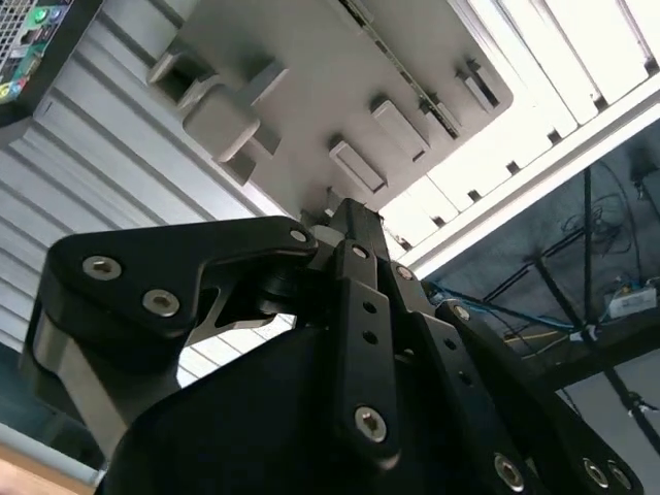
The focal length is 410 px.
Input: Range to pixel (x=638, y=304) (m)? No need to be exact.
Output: 1.42
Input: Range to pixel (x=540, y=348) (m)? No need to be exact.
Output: 1.51
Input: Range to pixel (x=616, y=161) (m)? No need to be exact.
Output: 1.18
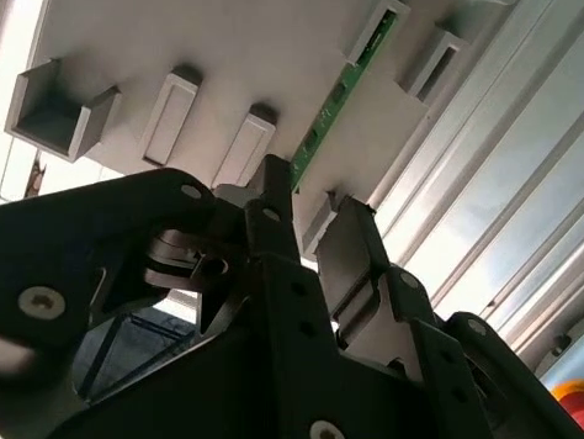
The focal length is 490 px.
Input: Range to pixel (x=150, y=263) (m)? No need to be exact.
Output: 0.10
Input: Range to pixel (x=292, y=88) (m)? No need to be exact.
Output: 0.27
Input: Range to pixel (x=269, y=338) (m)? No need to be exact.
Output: 0.08
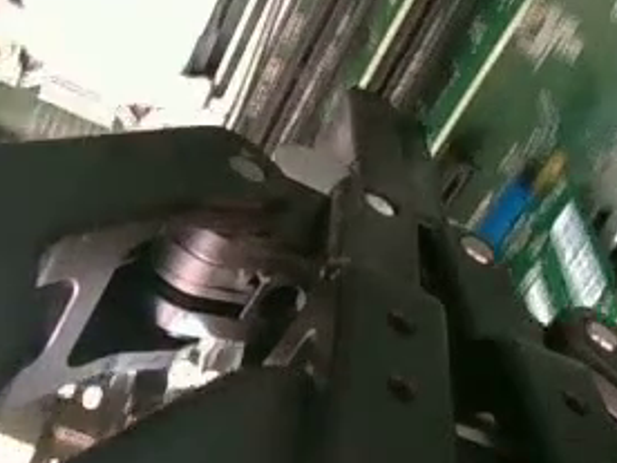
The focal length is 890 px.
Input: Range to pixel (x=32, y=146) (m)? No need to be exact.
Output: 0.10
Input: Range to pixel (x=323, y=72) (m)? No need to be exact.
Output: 0.22
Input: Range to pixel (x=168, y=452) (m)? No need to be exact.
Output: 0.08
